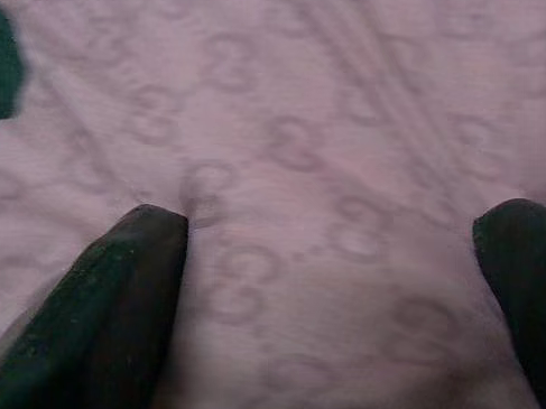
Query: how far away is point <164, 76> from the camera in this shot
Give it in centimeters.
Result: 11.2
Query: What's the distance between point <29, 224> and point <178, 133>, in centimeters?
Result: 3.7
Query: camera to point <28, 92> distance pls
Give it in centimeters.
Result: 11.6
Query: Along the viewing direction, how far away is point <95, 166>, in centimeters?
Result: 10.9
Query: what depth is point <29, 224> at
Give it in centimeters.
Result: 10.2
